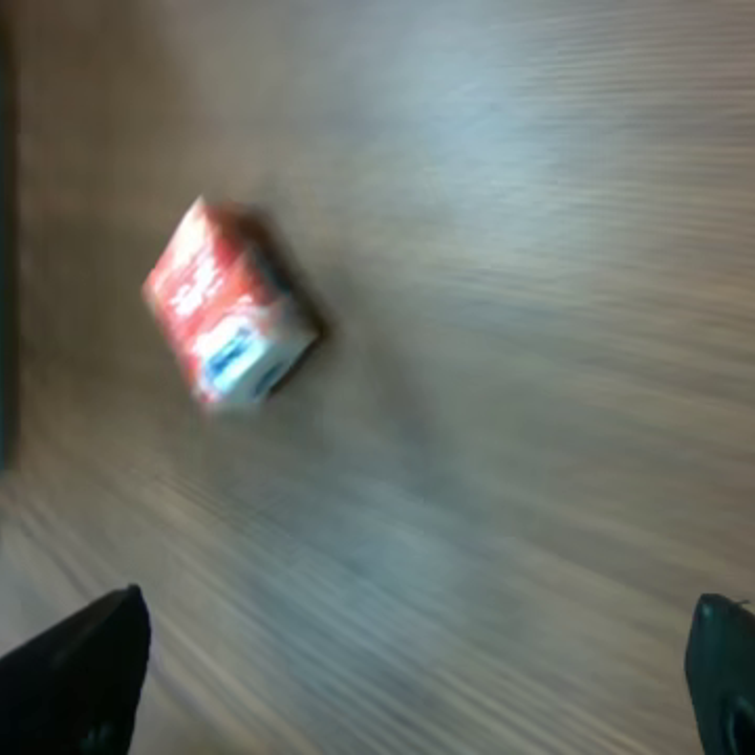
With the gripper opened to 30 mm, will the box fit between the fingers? No
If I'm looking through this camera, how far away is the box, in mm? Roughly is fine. 266 mm.
